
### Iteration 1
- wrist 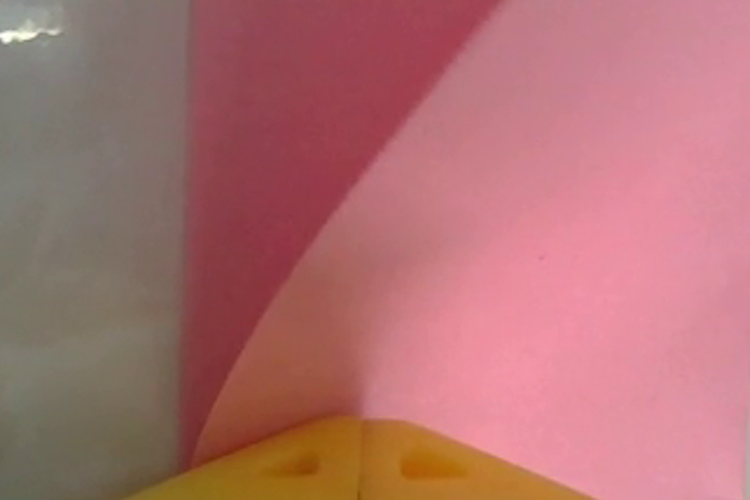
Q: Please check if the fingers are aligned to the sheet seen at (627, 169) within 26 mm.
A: no

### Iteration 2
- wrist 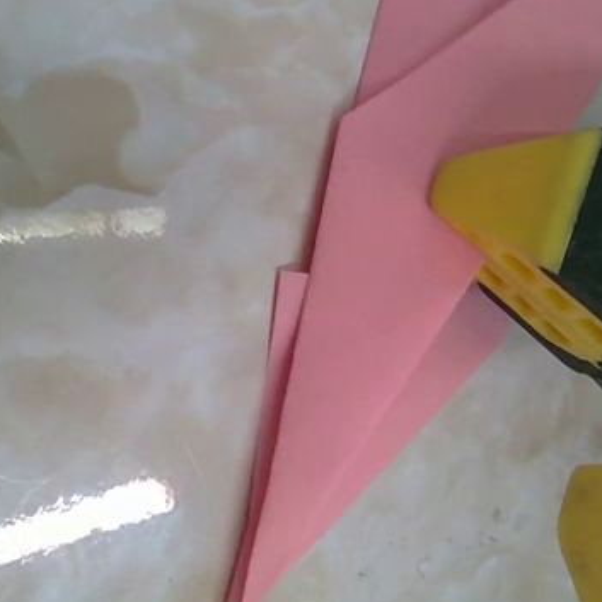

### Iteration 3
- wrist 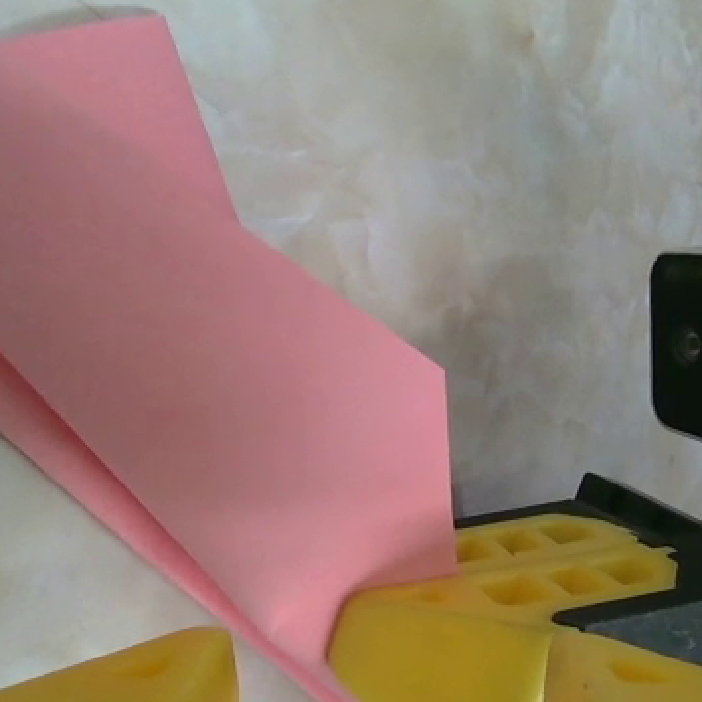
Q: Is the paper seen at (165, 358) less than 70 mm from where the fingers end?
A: yes
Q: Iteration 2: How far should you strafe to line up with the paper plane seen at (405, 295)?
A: right: 46 mm

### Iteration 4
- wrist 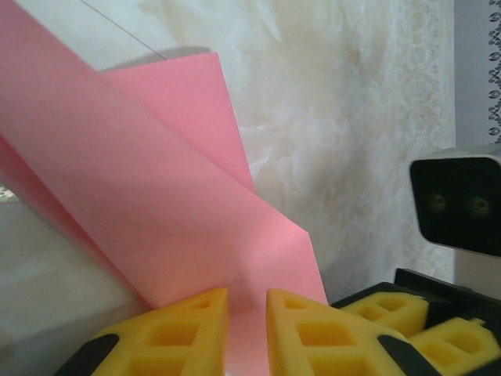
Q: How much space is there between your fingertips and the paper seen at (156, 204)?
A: 42 mm
